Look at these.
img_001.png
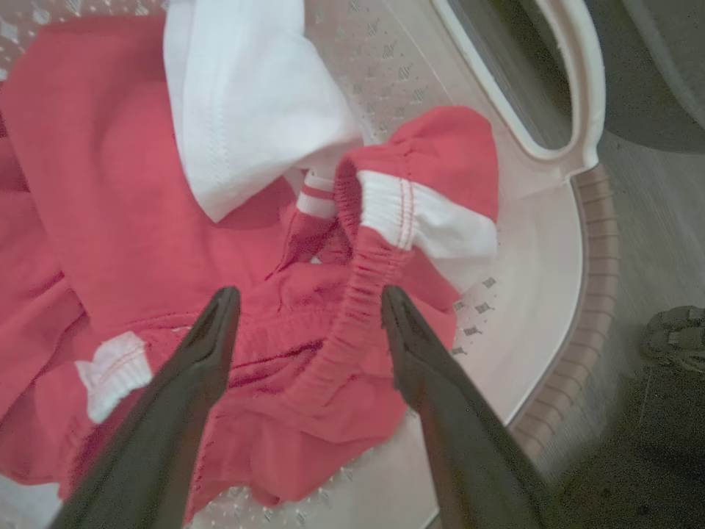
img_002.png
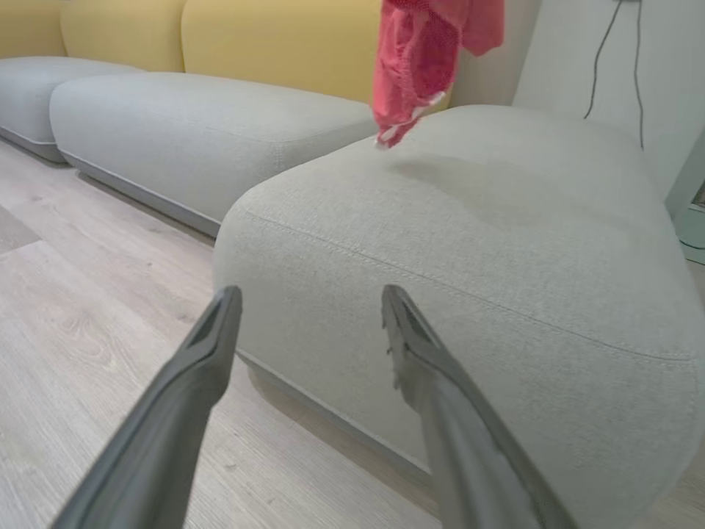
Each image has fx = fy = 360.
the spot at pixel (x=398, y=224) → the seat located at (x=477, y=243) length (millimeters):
85
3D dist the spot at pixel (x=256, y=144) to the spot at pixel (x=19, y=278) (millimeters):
683
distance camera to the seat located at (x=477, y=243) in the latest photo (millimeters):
390
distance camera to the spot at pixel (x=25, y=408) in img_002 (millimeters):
535
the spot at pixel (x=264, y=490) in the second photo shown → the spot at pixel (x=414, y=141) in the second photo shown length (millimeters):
611
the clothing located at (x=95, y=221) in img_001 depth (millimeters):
144
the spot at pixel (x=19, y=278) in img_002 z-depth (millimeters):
797
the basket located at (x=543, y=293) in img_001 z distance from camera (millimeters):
166
